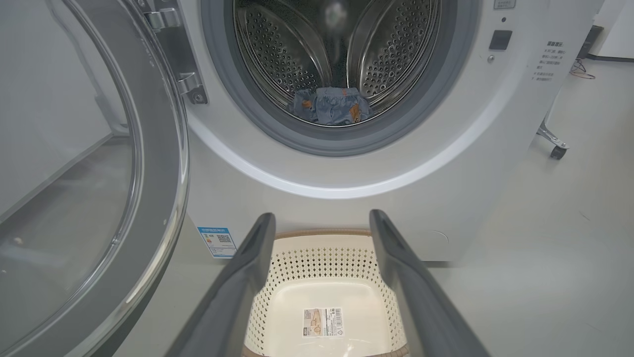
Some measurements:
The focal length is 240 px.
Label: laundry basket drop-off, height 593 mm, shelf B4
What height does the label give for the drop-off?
The label gives a height of 593 mm.
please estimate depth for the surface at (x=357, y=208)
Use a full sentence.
The surface at (x=357, y=208) lies at roughly 17.3 inches from the camera.
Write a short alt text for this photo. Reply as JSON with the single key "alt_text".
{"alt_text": "A gripper above a basket in front of an open front-loading washing machine with fabric in the drum"}
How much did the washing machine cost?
Can't tell from the photo
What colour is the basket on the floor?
Cream or off-white
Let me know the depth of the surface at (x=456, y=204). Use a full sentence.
From where the picture was taken, the surface at (x=456, y=204) is about 16.7 inches away.
